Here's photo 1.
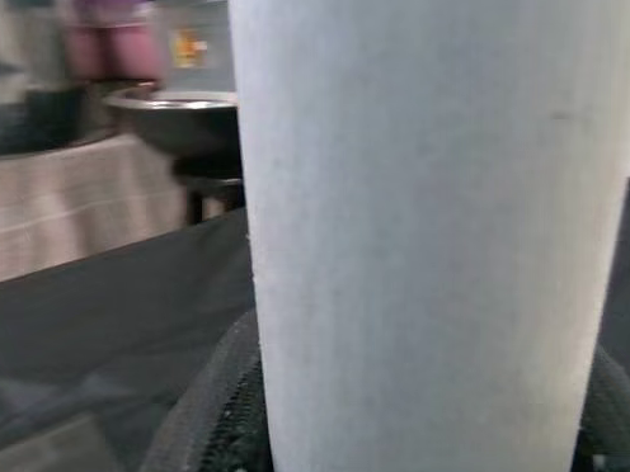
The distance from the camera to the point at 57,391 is 28 cm.
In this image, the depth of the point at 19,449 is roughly 25 cm.
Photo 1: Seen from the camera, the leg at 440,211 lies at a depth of 5 cm.
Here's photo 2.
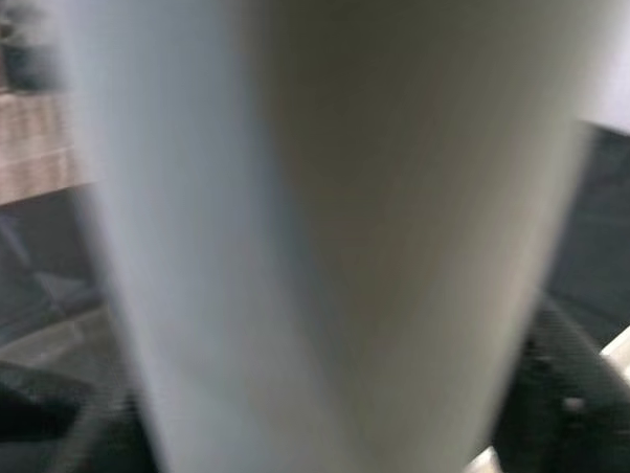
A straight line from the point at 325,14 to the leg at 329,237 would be 2 cm long.
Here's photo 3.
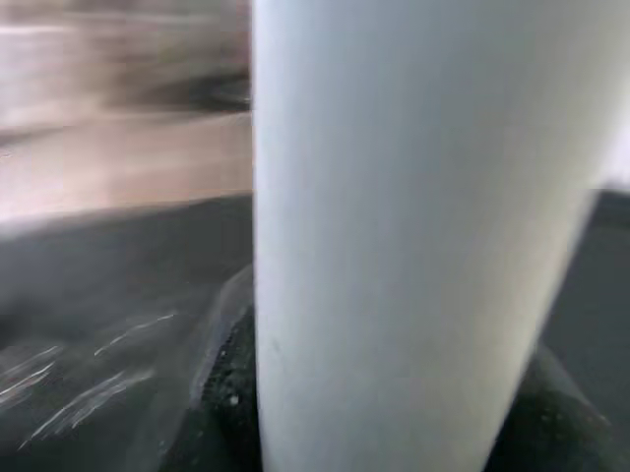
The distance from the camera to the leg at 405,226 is 5 cm.
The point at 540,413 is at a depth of 6 cm.
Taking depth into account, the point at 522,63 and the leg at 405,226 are 2 cm apart.
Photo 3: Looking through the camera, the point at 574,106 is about 4 cm away.
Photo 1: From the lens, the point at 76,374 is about 29 cm away.
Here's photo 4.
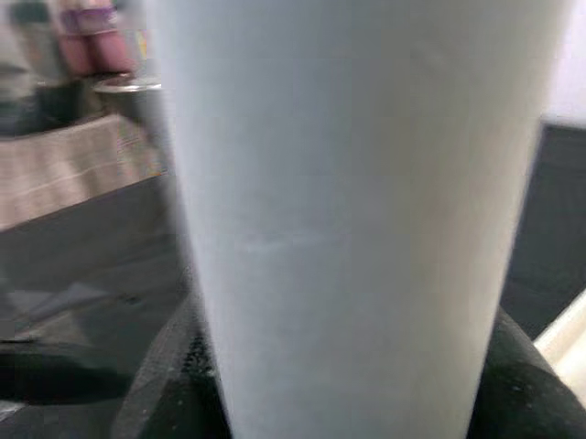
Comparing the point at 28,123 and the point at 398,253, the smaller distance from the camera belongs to the point at 398,253.
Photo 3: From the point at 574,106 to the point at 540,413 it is 5 cm.
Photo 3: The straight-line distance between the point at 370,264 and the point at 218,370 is 3 cm.
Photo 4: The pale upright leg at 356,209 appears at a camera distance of 5 cm.
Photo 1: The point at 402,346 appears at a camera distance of 5 cm.
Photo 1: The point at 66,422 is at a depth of 26 cm.
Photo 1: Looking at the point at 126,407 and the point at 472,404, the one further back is the point at 126,407.
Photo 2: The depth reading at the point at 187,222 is 5 cm.
